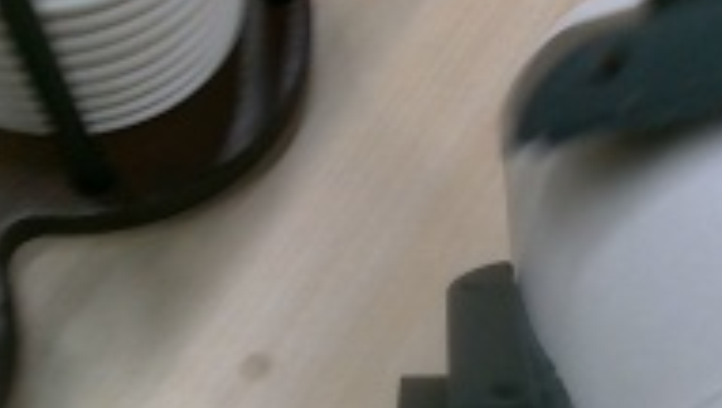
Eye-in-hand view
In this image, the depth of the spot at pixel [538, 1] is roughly 23.1 centimeters.
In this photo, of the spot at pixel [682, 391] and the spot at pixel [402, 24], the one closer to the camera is the spot at pixel [682, 391].
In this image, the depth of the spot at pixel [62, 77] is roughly 14.8 centimeters.
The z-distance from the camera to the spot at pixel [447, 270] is 19.5 centimeters.
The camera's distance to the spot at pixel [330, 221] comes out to 19.7 centimeters.
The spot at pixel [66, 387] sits 17.6 centimeters from the camera.
